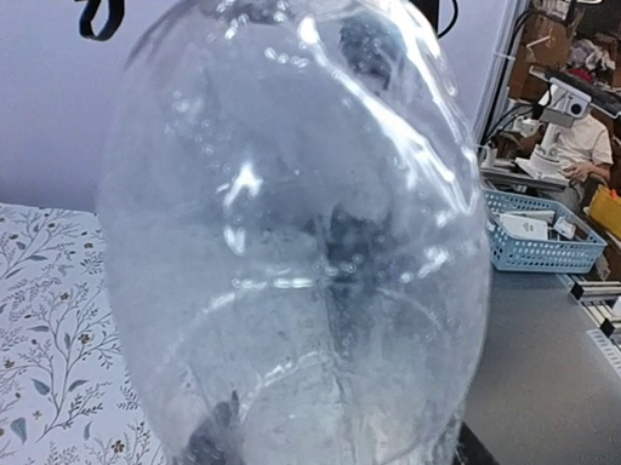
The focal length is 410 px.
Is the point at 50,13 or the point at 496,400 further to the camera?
the point at 50,13

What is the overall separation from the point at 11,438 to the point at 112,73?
58.4 centimetres

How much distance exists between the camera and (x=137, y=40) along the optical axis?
1.987 ft

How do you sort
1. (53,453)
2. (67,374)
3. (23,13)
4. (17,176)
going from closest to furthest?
(53,453) < (67,374) < (23,13) < (17,176)

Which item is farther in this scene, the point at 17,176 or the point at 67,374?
the point at 17,176

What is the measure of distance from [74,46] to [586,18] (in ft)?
14.343

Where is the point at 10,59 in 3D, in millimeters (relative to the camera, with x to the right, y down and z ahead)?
(-568, -313, 589)

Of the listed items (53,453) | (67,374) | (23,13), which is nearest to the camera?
(53,453)

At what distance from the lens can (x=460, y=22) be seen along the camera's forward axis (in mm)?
630

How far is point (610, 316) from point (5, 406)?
97.1 centimetres

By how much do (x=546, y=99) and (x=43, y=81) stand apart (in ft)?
3.224

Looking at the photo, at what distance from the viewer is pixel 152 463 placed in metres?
0.346

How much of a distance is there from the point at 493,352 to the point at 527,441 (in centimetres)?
15.6

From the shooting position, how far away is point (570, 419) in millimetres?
441

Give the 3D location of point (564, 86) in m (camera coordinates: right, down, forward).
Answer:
(0.422, -0.240, 0.568)

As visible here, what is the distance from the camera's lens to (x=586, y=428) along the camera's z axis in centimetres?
42.9

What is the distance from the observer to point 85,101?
0.650m

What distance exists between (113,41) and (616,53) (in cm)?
455.5

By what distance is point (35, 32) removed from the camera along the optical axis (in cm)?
57.1

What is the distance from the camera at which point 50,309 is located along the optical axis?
485 mm

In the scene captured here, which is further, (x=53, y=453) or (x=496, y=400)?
(x=496, y=400)

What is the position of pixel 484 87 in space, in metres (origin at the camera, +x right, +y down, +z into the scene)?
(0.325, -0.270, 0.695)

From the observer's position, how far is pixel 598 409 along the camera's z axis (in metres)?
0.454
